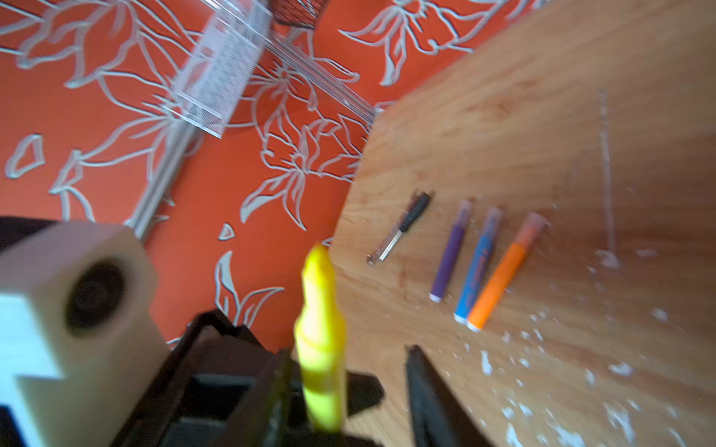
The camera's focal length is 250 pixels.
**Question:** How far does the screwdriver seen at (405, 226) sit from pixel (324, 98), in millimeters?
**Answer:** 505

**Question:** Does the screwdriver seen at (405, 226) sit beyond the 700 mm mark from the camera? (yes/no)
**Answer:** no

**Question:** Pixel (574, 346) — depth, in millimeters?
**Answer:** 207

